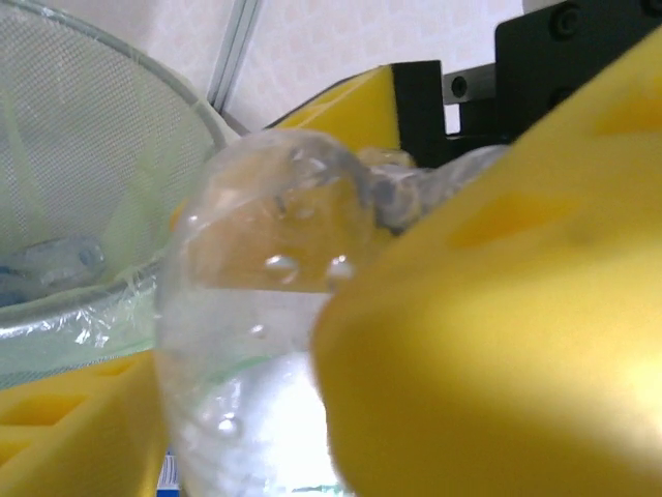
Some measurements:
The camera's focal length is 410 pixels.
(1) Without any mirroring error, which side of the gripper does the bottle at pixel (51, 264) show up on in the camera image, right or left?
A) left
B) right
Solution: A
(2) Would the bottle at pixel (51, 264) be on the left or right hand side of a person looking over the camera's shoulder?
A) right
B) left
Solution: B
